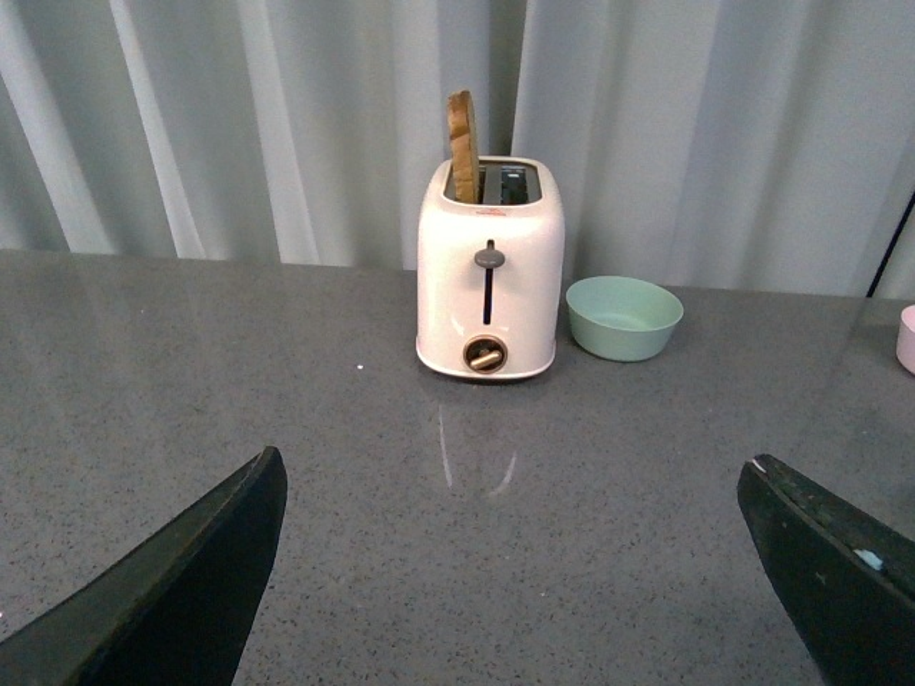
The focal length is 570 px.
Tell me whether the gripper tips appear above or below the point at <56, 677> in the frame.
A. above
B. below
A.

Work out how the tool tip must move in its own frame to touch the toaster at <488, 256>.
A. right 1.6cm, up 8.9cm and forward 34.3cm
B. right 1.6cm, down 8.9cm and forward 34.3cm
B.

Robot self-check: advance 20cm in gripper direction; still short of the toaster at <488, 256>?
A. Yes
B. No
A.

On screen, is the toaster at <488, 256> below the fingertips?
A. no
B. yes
A.

